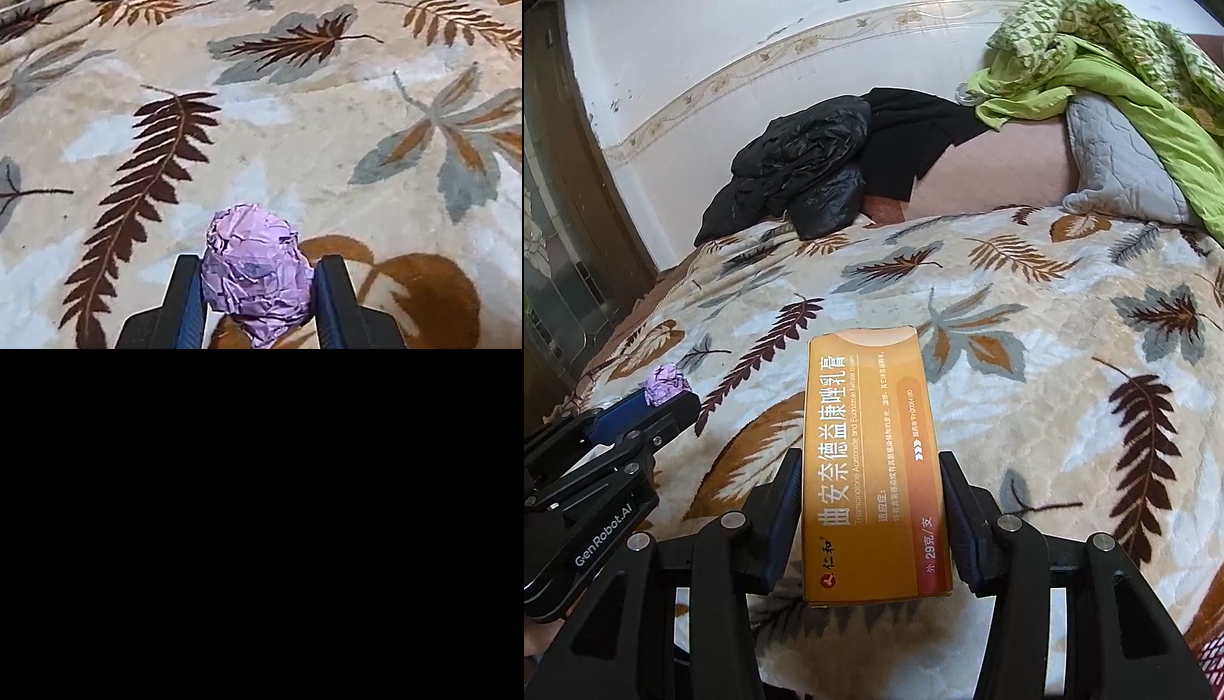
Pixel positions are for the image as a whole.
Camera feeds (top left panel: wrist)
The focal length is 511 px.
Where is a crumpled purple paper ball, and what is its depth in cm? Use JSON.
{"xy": [256, 285], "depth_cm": 10.6}
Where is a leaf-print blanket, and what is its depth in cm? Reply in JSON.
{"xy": [306, 83], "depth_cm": 38.5}
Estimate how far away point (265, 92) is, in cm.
38.0
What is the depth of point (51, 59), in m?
0.454
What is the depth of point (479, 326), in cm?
19.9
